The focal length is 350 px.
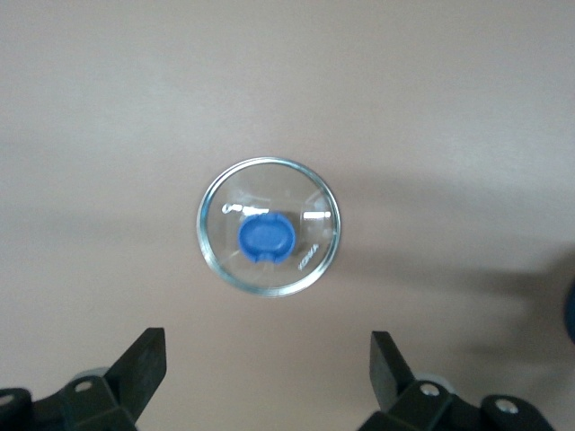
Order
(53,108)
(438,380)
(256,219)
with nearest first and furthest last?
(256,219) < (53,108) < (438,380)

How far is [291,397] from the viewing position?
46.7 cm

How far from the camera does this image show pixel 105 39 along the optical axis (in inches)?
15.36

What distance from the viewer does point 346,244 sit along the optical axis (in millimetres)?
430

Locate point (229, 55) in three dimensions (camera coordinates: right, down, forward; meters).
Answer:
(-0.069, -0.186, 0.392)

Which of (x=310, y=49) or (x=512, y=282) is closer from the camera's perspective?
(x=310, y=49)

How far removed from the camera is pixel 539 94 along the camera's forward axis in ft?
1.298

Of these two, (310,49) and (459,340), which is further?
(459,340)

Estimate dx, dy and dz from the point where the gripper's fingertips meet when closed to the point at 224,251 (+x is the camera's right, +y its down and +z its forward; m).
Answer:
(-0.072, -0.022, 0.268)

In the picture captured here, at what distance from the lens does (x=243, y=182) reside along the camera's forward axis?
16.40 inches

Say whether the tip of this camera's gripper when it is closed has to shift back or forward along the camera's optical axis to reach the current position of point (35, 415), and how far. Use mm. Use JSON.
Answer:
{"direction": "back", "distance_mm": 66}

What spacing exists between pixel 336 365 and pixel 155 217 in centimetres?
30.0

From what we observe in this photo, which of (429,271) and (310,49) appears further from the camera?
(429,271)

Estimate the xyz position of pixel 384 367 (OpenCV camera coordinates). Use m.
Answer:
(0.035, 0.054, 0.126)

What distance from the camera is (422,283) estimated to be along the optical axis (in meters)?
0.437

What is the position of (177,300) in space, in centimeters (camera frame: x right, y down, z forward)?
(-14.4, 10.4, 44.4)

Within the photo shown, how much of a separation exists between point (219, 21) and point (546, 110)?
38.7 centimetres

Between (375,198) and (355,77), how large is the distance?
0.142 meters

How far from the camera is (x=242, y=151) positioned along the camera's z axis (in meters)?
0.410

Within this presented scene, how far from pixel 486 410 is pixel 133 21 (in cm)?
46.2

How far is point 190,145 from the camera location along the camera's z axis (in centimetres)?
41.0

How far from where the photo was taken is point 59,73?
39.7cm

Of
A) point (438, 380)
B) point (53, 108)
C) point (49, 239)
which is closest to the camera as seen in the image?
point (53, 108)

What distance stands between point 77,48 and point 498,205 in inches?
20.65

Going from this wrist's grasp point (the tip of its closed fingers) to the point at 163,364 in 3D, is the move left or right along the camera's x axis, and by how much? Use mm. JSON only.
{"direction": "left", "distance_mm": 45}

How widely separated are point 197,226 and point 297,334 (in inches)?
7.43

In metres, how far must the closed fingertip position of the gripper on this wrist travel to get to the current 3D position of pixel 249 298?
0.284
